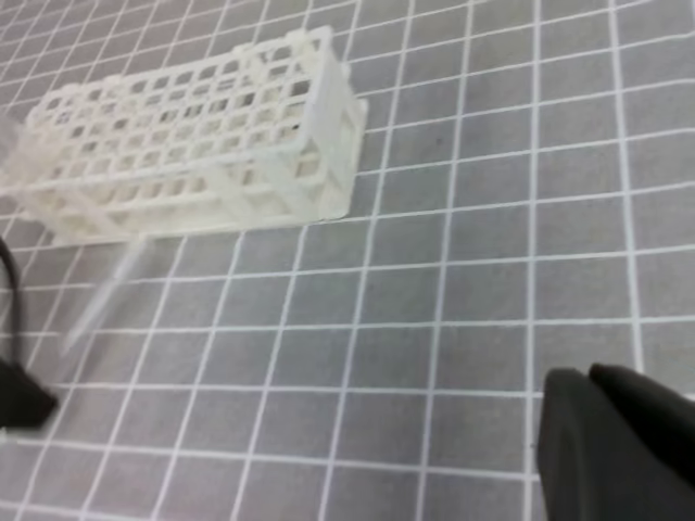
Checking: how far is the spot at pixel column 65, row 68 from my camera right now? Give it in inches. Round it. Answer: 26 in
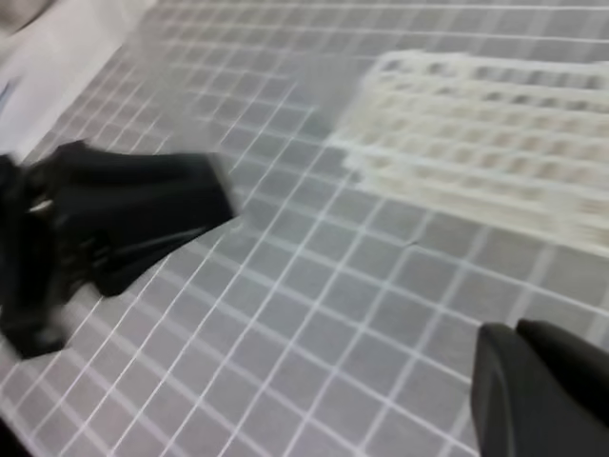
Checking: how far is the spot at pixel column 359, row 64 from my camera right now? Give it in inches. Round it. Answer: 24 in
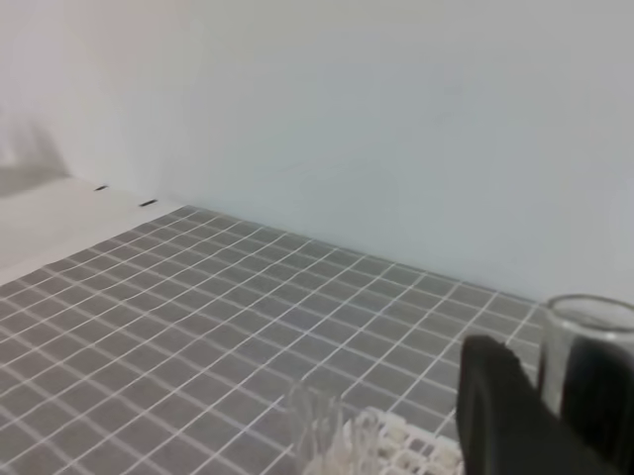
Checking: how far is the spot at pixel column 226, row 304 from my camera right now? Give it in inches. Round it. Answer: 30 in
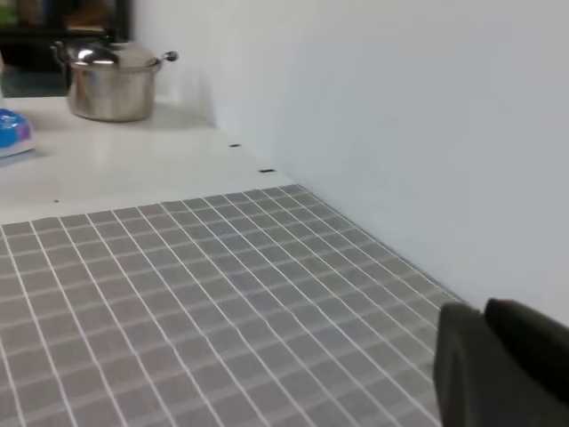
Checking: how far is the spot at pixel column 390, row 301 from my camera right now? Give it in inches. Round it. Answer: 28 in
